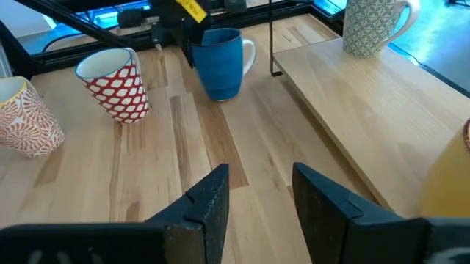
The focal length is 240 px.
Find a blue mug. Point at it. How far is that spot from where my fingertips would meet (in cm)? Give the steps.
Where the fingertips would meet: pixel (262, 172), depth ≈ 10.9 cm
Blue mug: pixel (217, 55), depth ≈ 36.2 cm
Forward = object depth - fingertip depth = 36.2 - 10.9 = 25.3 cm
Right of the fingertips ≈ -4.3 cm
Down from the fingertips ≈ -13.5 cm
Total distance = sqrt(forward^2 + right^2 + down^2) = sqrt(25.3^2 + (-4.3)^2 + (-13.5)^2) = 29.0 cm
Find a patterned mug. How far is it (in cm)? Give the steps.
Pixel: (31, 133)
Opposite edges: (31, 85), (31, 157)
Apparent span = 157 - 85 = 72 px
Physical span ≈ 11.4 cm
Distance from the camera = focal length * physical span / apparent span = 240 * 11.4 / 72 = 38.0 cm
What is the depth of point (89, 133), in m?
0.41
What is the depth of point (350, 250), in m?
0.06
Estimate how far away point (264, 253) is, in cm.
25.7
